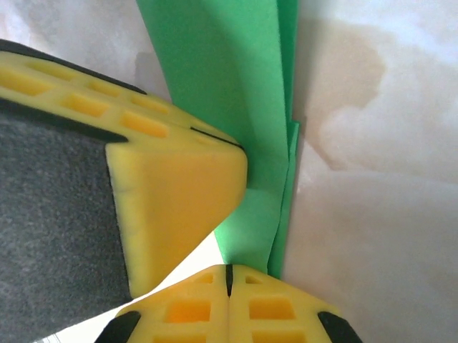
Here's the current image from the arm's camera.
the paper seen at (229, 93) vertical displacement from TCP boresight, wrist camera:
Up by 59 millimetres.
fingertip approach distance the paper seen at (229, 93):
9 millimetres.
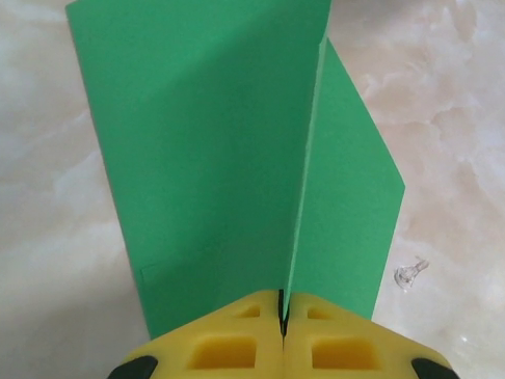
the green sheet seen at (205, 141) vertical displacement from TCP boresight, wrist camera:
Up by 21 millimetres.
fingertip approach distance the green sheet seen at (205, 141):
52 millimetres.
